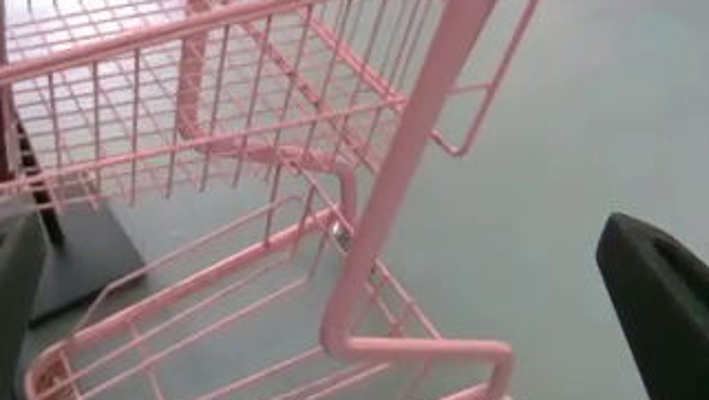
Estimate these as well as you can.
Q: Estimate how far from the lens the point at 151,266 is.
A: The camera is 119.6 cm from the point at 151,266.
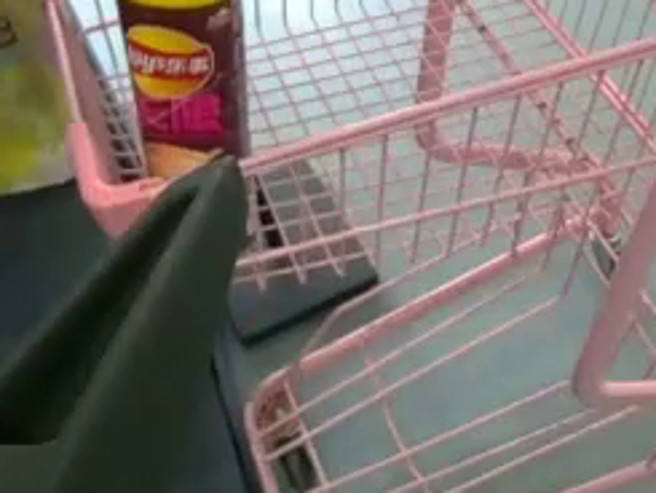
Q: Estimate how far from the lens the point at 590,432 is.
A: The camera is 110.0 cm from the point at 590,432.
